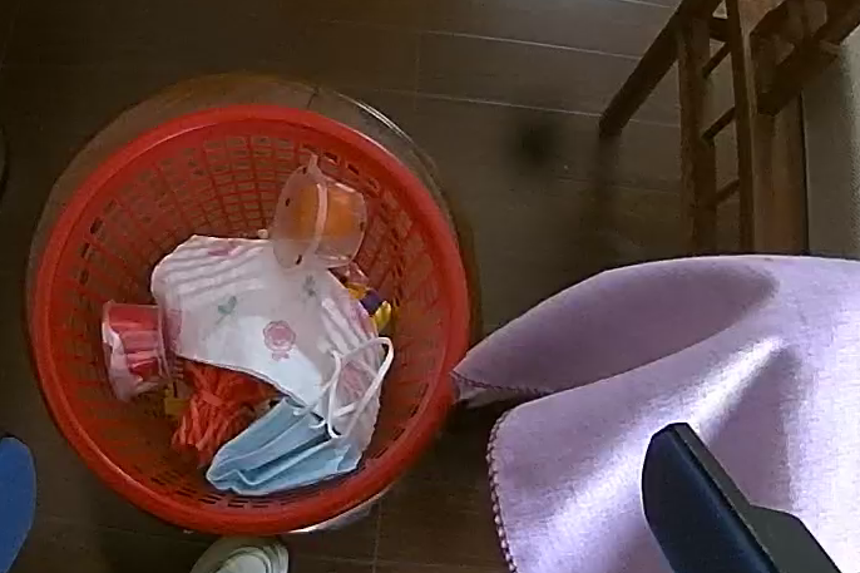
Query: Tell me the width of the red plastic basket in the real world.
Result: 20.9 cm
Query: In this picture, how far from the camera is the red plastic basket?
Result: 42.3 cm
